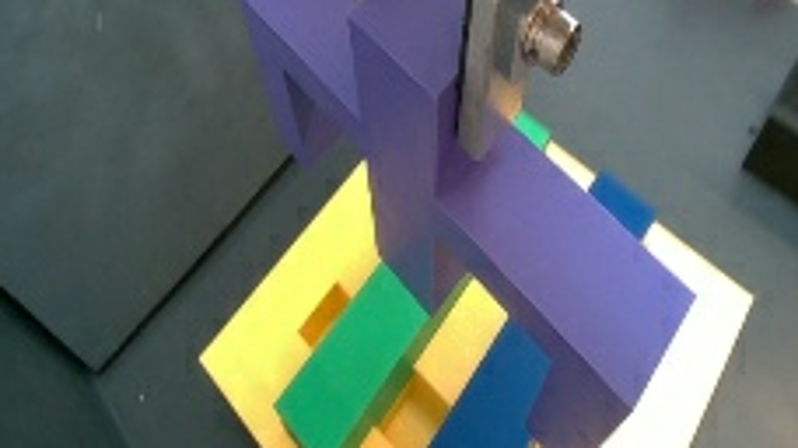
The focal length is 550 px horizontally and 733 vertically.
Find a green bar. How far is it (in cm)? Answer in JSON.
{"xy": [369, 358], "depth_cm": 28.6}
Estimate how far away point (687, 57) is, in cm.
46.8
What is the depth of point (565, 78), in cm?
46.7
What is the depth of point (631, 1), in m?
0.50
